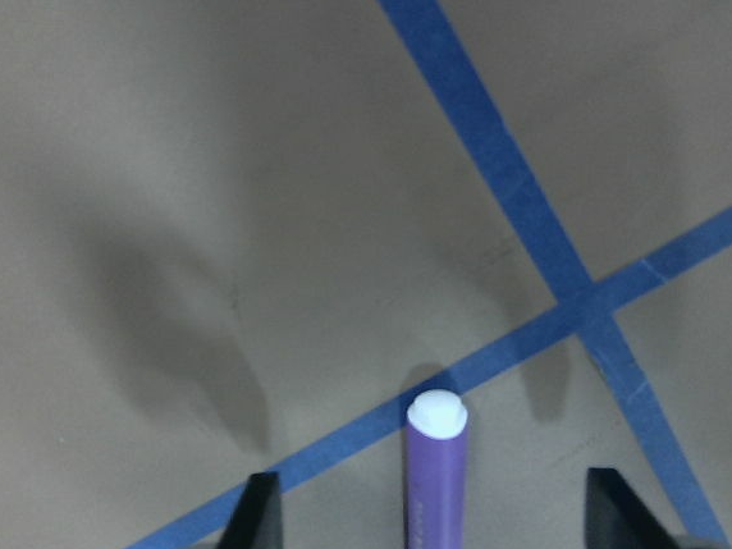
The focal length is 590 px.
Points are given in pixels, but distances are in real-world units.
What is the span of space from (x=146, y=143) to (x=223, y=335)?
1.91 inches

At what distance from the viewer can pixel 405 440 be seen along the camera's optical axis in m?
0.163

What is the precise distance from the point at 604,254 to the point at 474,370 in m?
0.044

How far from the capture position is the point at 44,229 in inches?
5.30

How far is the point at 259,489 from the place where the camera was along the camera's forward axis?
0.139 meters

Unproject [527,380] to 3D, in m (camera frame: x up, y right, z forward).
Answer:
(-0.028, 0.043, 0.157)

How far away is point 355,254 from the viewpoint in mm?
141

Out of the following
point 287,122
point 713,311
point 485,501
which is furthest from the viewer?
point 485,501

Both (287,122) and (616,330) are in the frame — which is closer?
(287,122)

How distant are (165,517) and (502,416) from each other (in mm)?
99

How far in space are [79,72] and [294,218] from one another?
0.171 feet

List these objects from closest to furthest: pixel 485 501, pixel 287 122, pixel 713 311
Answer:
pixel 287 122 < pixel 713 311 < pixel 485 501

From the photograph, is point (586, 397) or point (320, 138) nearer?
point (320, 138)

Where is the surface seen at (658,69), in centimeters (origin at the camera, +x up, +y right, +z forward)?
(4.4, 6.3, 12.7)

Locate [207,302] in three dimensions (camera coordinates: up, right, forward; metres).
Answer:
(-0.007, -0.038, 0.144)

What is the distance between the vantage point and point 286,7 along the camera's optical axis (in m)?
0.119

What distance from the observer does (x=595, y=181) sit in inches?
5.37

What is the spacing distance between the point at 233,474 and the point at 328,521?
0.032m

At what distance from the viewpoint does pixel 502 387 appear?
0.158m

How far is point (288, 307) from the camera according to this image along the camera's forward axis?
145 millimetres

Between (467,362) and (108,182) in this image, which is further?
(467,362)

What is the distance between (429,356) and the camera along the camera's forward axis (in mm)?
153
